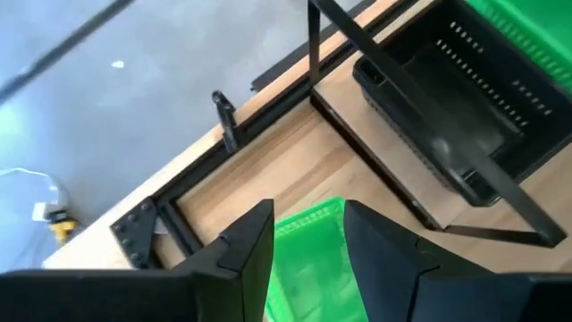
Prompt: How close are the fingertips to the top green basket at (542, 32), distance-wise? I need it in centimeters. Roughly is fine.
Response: The fingertips are 28 cm from the top green basket at (542, 32).

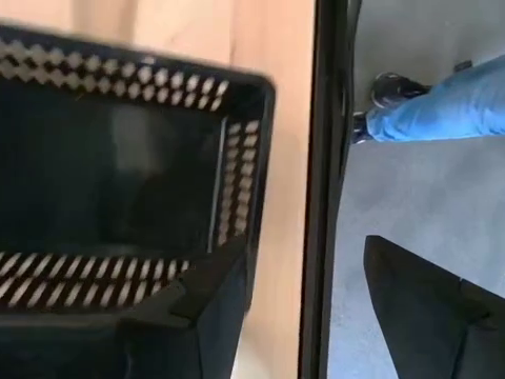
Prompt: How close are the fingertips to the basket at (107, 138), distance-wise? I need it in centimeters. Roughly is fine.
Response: The fingertips are 14 cm from the basket at (107, 138).

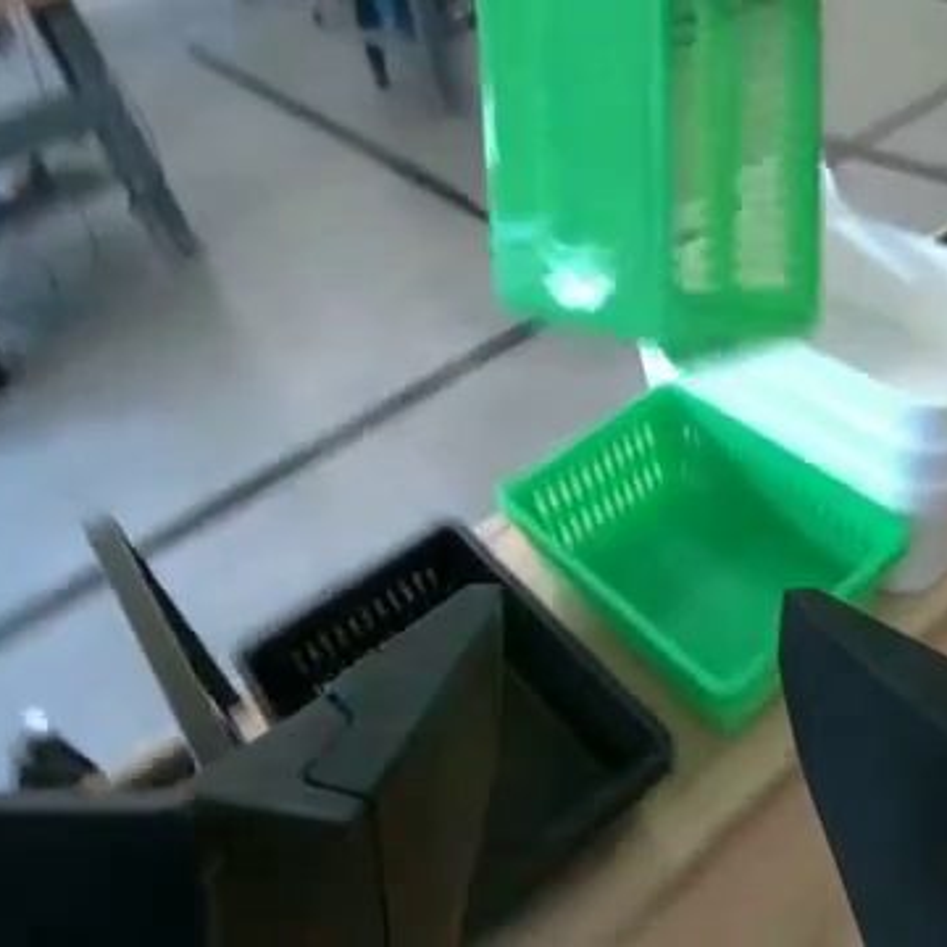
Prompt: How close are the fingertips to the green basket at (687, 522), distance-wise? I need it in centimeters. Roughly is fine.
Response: The fingertips are 37 cm from the green basket at (687, 522).

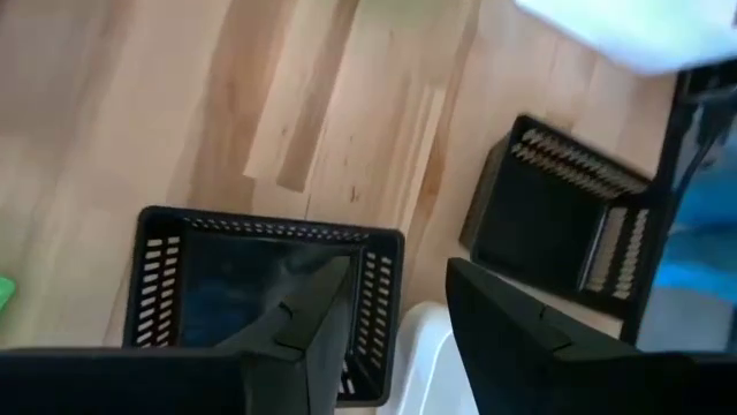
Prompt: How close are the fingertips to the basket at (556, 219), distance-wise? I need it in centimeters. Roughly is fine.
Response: The fingertips are 27 cm from the basket at (556, 219).

